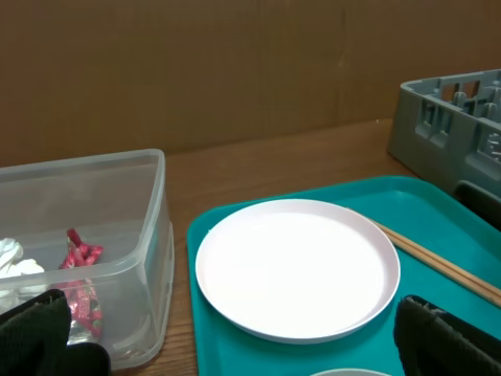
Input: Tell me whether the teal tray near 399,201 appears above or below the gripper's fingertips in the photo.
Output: Above
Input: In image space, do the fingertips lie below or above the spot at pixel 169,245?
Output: Below
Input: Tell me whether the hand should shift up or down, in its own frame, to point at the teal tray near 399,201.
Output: Down
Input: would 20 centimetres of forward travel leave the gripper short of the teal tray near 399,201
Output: Yes
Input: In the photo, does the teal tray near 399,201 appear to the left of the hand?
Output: No
